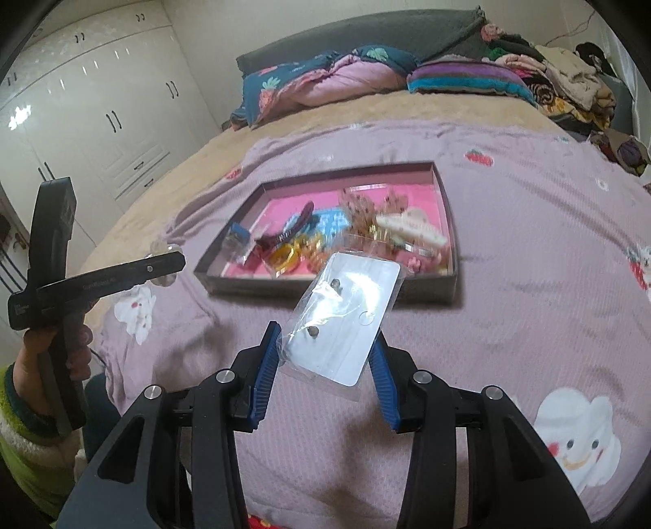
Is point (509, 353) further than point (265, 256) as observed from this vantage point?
No

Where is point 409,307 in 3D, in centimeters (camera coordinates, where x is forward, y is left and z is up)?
(21.7, -7.9, -3.6)

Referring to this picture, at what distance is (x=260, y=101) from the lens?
112.6cm

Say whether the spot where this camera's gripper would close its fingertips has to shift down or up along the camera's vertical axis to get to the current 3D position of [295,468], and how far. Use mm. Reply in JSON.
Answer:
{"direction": "down", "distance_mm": 117}

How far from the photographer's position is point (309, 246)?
29.3 centimetres

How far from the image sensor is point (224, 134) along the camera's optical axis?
149.0 centimetres

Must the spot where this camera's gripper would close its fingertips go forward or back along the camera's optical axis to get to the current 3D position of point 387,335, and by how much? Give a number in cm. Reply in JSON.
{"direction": "forward", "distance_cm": 7.7}

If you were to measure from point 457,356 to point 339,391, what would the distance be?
4.85 inches

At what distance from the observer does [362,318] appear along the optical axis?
10.7 centimetres

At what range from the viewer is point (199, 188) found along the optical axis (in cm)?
71.8

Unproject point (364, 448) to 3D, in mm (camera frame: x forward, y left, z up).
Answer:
(146, -30, -132)

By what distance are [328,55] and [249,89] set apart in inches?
19.45

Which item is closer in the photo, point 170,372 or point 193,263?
point 170,372

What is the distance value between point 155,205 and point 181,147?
5.995ft

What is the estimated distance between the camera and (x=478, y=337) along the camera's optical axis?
0.571ft

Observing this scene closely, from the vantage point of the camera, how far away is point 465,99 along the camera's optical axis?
2.307 feet

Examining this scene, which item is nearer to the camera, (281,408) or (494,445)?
(494,445)

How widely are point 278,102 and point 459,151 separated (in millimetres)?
1116

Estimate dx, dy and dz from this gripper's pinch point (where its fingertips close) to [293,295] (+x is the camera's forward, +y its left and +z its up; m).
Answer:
(0.130, 0.033, 0.007)

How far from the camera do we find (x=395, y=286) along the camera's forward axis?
113 mm

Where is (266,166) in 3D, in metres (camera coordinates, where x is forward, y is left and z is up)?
(0.576, 0.141, 0.252)

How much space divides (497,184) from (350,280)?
0.33 meters

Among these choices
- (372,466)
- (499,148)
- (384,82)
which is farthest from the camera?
(384,82)

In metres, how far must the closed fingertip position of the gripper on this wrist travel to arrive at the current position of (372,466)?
0.11

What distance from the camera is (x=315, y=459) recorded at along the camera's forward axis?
148mm

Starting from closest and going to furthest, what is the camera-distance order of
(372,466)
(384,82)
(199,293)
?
(372,466), (199,293), (384,82)

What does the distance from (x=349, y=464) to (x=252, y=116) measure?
1.53m
